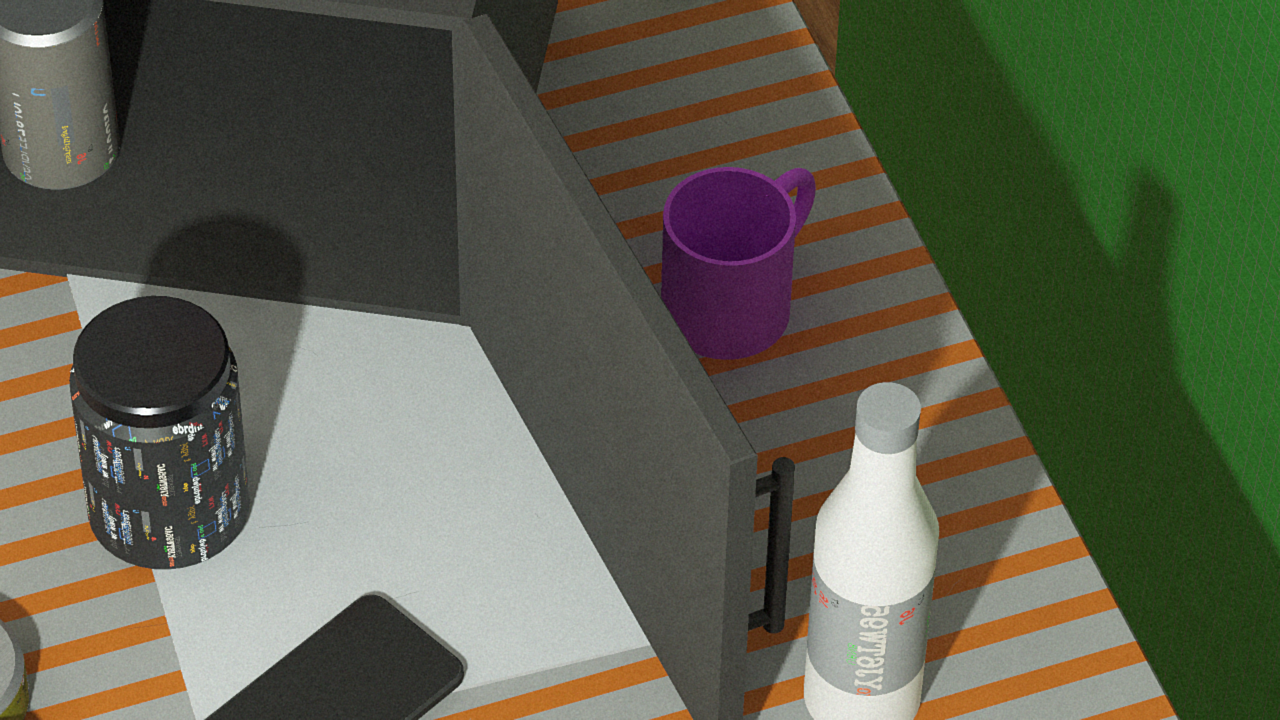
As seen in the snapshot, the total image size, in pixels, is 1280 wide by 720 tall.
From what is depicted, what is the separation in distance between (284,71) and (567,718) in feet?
1.560

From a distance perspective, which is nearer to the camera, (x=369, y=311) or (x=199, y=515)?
(x=199, y=515)

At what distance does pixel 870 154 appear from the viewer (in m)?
2.385

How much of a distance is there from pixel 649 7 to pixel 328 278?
28.5 centimetres

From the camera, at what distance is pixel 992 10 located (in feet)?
8.827

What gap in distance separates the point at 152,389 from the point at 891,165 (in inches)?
39.24

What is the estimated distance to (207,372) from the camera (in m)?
2.100

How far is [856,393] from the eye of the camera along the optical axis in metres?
2.271

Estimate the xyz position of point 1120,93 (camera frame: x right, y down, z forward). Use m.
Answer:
(0.288, -0.160, 2.508)

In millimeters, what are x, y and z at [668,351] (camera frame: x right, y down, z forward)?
(13, -4, 1971)

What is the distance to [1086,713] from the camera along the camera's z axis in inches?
84.09

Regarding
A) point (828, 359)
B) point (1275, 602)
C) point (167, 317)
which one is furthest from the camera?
point (1275, 602)

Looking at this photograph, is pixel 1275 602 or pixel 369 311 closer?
pixel 369 311

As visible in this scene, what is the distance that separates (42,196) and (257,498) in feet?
0.808

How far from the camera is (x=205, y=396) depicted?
82.44 inches

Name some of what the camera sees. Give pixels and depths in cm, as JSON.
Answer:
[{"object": "mug", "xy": [732, 257], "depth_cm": 232.3}]

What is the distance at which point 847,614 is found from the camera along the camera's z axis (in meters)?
2.046

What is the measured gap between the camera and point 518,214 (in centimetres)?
212.8
